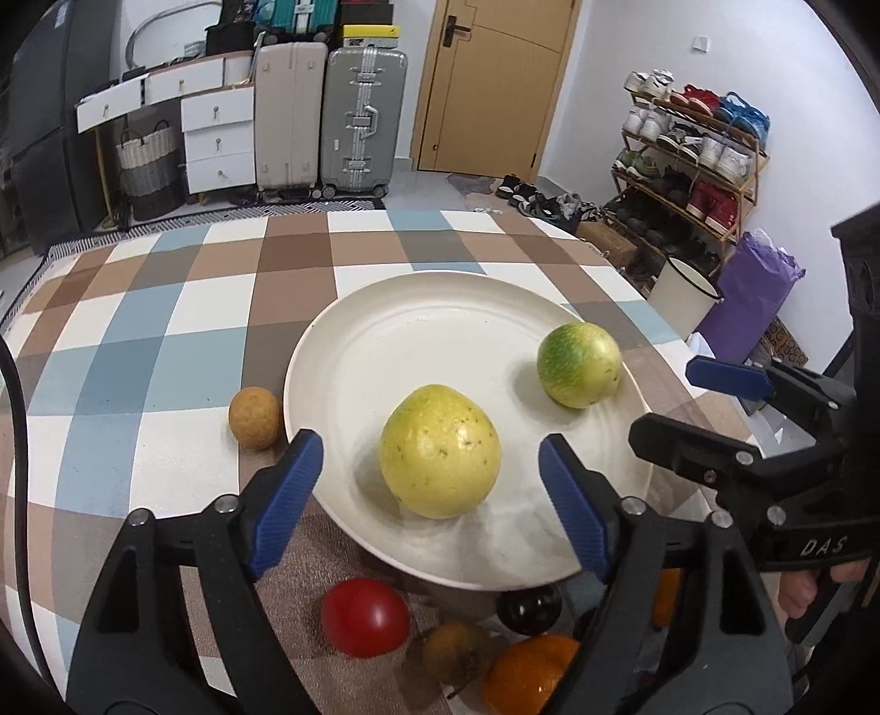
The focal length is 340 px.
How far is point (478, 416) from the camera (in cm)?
12.4
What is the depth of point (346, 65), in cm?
100.3
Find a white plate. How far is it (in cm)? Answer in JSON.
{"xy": [385, 352], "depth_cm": 20.2}
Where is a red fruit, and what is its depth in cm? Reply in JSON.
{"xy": [364, 616], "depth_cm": 8.4}
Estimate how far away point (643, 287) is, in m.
1.220
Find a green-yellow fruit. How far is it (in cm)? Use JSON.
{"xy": [579, 364], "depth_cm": 16.7}
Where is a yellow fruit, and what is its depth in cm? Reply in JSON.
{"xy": [440, 452], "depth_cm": 11.1}
